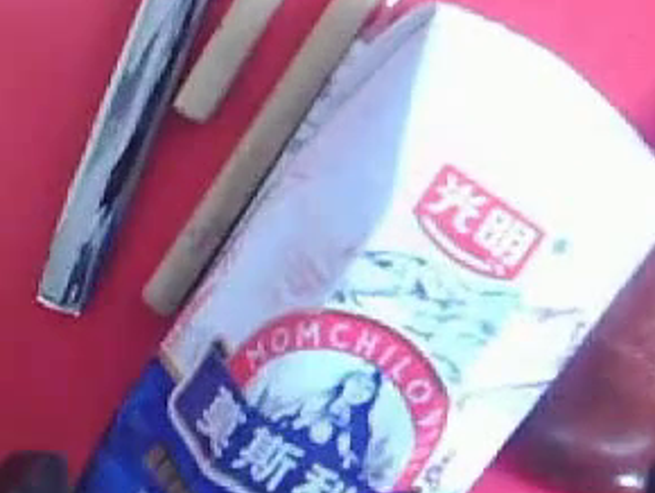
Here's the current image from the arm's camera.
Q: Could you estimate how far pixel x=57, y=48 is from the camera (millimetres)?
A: The camera sees pixel x=57, y=48 at a depth of 193 mm.
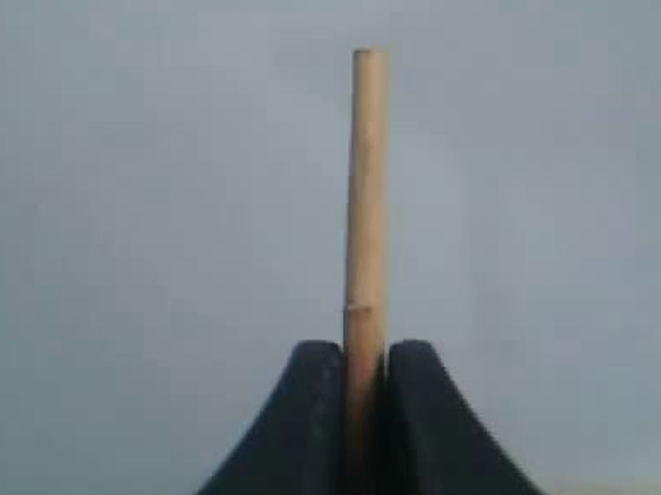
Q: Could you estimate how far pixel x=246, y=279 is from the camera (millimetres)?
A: The camera sees pixel x=246, y=279 at a depth of 362 mm.
